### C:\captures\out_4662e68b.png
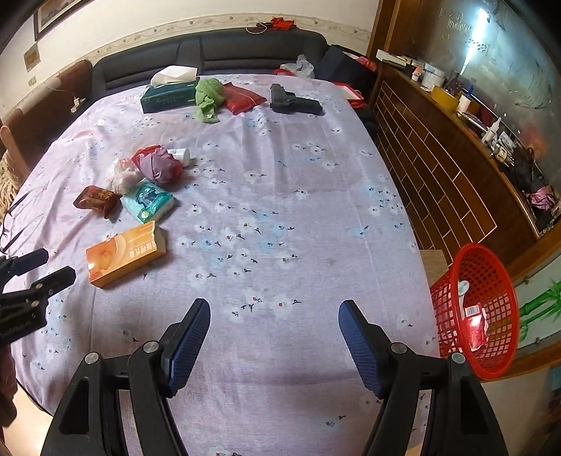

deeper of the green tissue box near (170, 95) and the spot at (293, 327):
The green tissue box near (170, 95).
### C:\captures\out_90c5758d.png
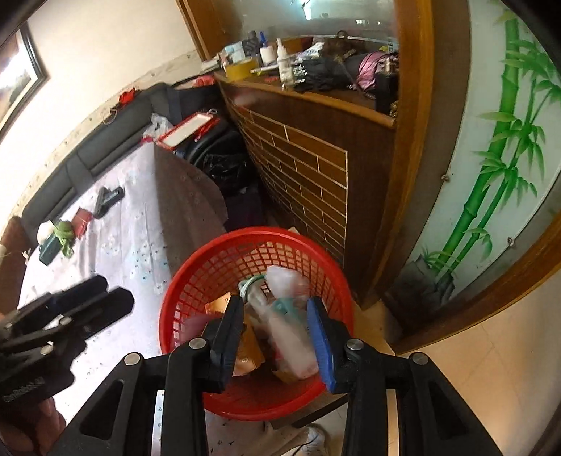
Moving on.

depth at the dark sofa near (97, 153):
111.1 cm.
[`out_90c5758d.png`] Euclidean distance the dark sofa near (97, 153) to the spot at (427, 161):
178.2 cm.
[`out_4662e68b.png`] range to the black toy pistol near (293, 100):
44.1 cm.
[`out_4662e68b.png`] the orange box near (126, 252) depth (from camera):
20.3 cm.
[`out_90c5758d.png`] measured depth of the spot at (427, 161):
28.4 cm.
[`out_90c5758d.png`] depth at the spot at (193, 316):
24.3 cm.
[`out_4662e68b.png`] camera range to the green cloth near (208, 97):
39.9 cm.
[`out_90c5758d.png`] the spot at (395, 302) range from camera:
78.8 cm.
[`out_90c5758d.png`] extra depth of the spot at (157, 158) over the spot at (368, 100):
26.4 cm.
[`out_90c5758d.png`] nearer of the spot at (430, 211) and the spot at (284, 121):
The spot at (430, 211).
